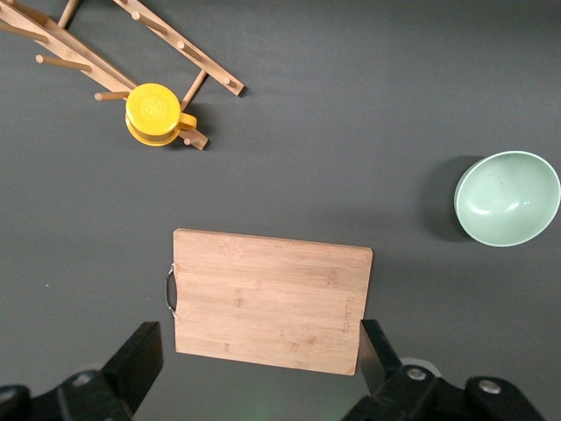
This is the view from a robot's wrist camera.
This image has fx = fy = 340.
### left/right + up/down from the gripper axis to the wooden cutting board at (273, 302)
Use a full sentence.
Aligning the claw with the wooden cutting board at (273, 302) in the tool frame takes 6 millimeters to the left and 123 millimeters down.

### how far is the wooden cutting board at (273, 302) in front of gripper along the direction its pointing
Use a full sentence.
In the gripper's forward direction, the gap from the tips to the wooden cutting board at (273, 302) measures 405 millimeters.

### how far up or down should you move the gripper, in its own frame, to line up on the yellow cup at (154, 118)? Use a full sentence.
For the arm to point straight at the yellow cup at (154, 118), its up/down shift in the gripper frame is 160 millimeters up.

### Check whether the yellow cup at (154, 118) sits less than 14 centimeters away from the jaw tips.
no

